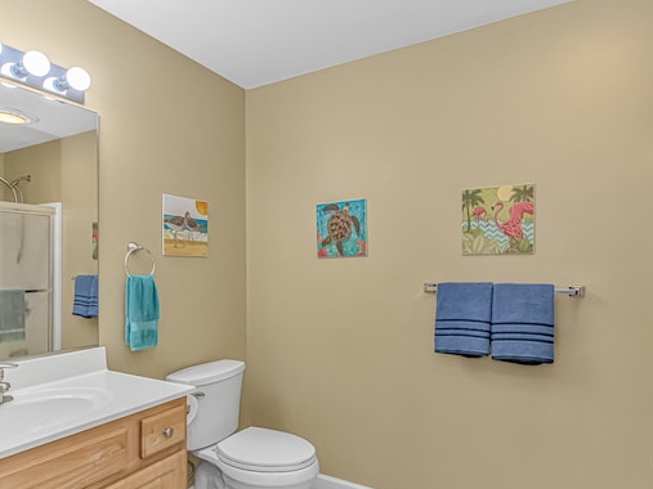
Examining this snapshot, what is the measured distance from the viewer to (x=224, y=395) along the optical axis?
7.22 ft

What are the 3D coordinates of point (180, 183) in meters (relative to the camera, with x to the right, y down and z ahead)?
(-0.78, -0.33, 2.33)

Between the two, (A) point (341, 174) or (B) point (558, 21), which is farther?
(A) point (341, 174)

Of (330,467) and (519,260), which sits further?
(330,467)

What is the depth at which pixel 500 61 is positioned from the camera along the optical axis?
2.09 m

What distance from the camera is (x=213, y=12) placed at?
203 cm

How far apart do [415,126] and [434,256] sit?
69 centimetres

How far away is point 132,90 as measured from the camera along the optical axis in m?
2.12

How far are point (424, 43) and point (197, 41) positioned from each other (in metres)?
1.17

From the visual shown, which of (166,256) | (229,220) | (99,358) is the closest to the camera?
(99,358)

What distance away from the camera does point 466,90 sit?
216cm

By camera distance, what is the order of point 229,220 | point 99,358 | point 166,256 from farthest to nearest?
point 229,220
point 166,256
point 99,358

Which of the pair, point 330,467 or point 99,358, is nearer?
point 99,358

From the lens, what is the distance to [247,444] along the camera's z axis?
203 centimetres

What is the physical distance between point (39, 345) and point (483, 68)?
2312 mm

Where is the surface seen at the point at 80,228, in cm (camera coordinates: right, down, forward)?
(-105, -7, 185)

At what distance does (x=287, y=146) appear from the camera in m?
2.68

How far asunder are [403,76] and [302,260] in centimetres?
116

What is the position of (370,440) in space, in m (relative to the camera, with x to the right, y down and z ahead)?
(0.24, 1.08, 2.35)

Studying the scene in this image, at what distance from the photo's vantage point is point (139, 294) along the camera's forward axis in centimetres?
201

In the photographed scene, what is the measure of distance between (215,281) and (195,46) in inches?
50.0

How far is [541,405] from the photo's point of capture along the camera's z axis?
76.2 inches

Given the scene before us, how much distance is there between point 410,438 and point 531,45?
6.55 ft
